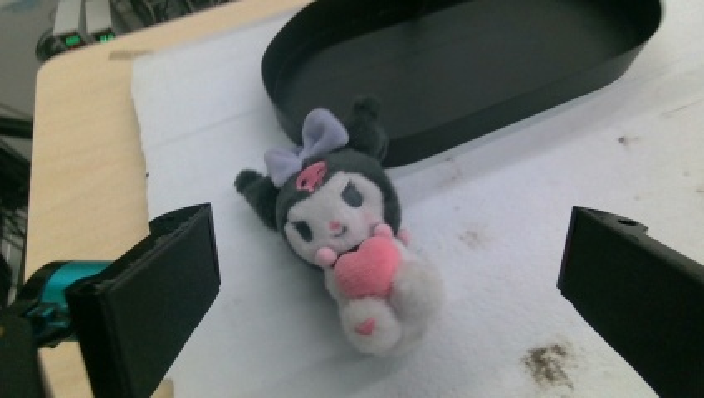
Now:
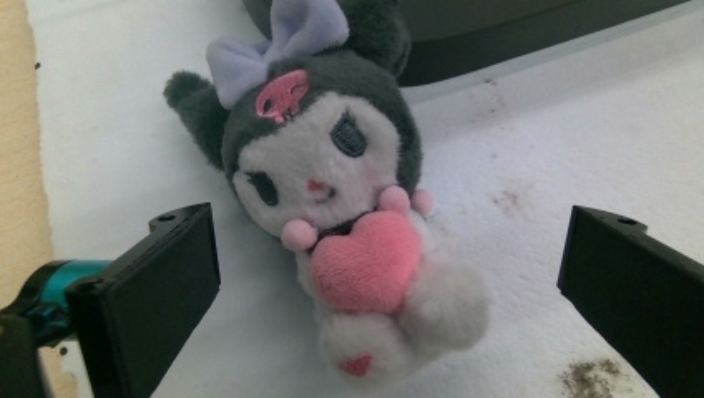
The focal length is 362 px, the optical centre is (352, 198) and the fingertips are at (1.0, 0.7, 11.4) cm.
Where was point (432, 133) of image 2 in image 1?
[412, 197]
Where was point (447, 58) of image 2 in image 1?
[415, 147]
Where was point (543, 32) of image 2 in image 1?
[479, 125]
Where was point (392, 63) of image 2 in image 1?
[376, 153]
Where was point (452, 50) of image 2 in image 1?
[417, 142]
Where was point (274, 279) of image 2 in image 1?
[313, 303]
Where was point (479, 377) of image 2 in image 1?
[462, 363]
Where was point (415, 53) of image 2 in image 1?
[392, 146]
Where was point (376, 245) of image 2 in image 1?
[371, 253]
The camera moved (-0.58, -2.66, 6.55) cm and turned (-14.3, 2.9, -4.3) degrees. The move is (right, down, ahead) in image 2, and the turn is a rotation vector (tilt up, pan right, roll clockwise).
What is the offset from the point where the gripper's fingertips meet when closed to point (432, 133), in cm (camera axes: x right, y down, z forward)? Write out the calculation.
In image 1: (412, 197)
Lens distortion: small
Without the rotation = (412, 197) rotated by (14.3, -2.9, 4.3) degrees = (398, 109)
Shift in x = 398 − 432 = -34 px
Pixels from centre = 398 − 352 = 46 px
Depth = (focal length × move right − pixels from centre × move ahead) ÷ shift = (362 × (-0.58) − 46 × 6.55) ÷ (-34) = (-209.96 − 301.3) ÷ (-34) = -511.26 ÷ (-34) = 15.0 cm
Right of the camera = (x − centre x) × depth ÷ focal length = (432 − 352) × 15.0 ÷ 362 = 3.3 cm
Down from the camera = (y − centre y) × depth ÷ focal length = (133 − 198) × 15.0 ÷ 362 = -2.7 cm
Offset = (right, down, depth) − fingertips = (3.3, -2.7, 15.0) − (1.0, 0.7, 11.4) = (2.3, -3.4, 3.6) cm
Would closing now pinch that exact spot? no
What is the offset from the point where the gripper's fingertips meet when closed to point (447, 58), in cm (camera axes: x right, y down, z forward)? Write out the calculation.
In image 1: (415, 147)
Lens distortion: small
Without the rotation = (415, 147) rotated by (14.3, -2.9, 4.3) degrees = (407, 55)
Shift in x = 407 − 447 = -40 px
Pixels from centre = 407 − 352 = 55 px
Depth = (focal length × move right − pixels from centre × move ahead) ÷ shift = (362 × (-0.58) − 55 × 6.55) ÷ (-40) = (-209.96 − 360.25) ÷ (-40) = -570.21 ÷ (-40) = 14.3 cm
Right of the camera = (x − centre x) × depth ÷ focal length = (447 − 352) × 14.3 ÷ 362 = 3.8 cm
Down from the camera = (y − centre y) × depth ÷ focal length = (58 − 198) × 14.3 ÷ 362 = -5.5 cm
Offset = (right, down, depth) − fingertips = (3.8, -5.5, 14.3) − (1.0, 0.7, 11.4) = (2.8, -6.2, 2.9) cm
Would closing now pinch that exact spot? no
